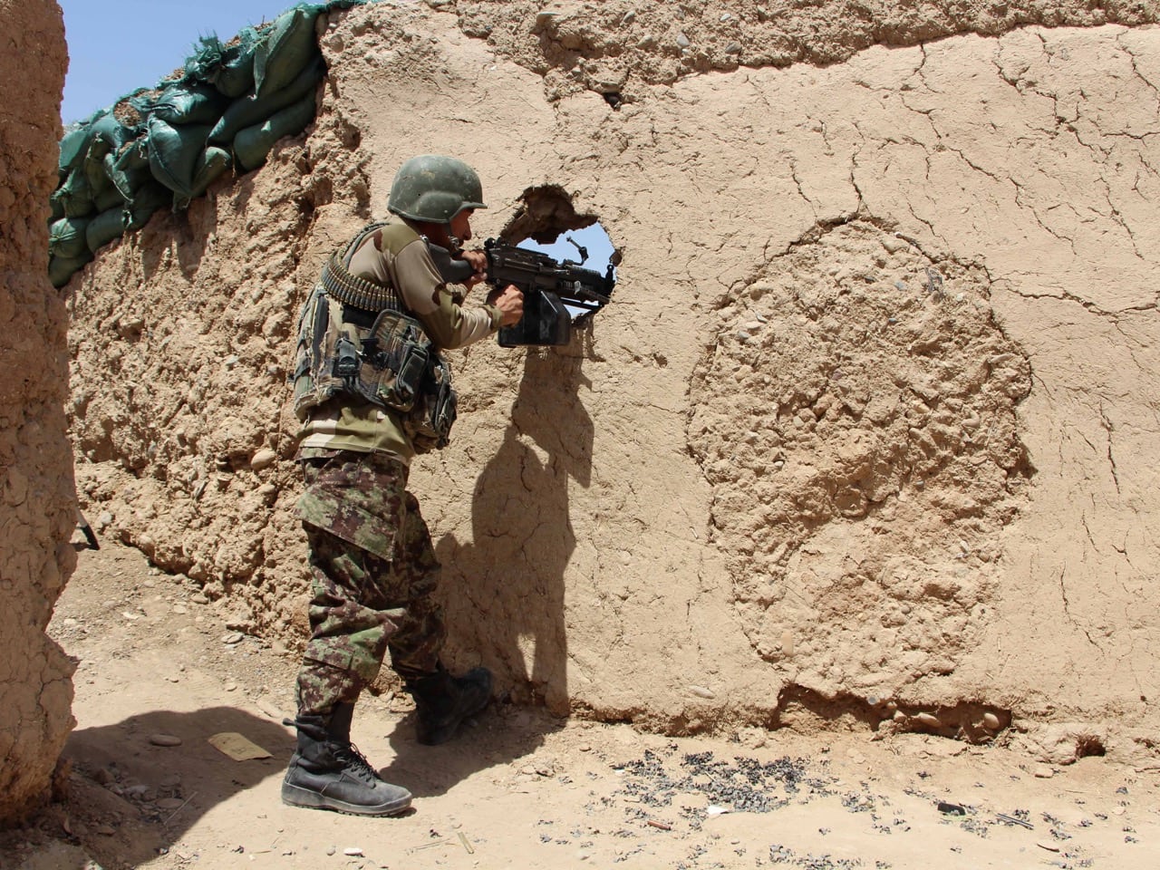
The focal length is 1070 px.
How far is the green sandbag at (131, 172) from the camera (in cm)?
433.6
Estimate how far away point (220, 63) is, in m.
3.986
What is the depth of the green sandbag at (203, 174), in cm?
406.6
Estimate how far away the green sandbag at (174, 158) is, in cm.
406.6
